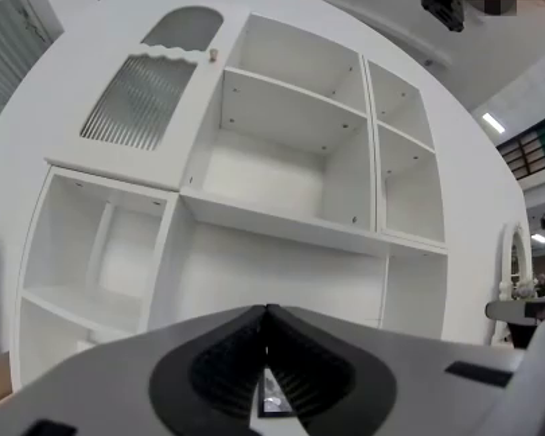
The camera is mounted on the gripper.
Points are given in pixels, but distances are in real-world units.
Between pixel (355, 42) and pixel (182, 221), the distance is 148.6 centimetres.
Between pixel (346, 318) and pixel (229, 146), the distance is 70.3 centimetres.
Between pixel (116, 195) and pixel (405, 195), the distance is 85.0 centimetres.
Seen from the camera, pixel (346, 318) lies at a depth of 64.7 centimetres.
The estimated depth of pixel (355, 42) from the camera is 100.5 centimetres.
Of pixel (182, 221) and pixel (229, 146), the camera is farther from pixel (229, 146).
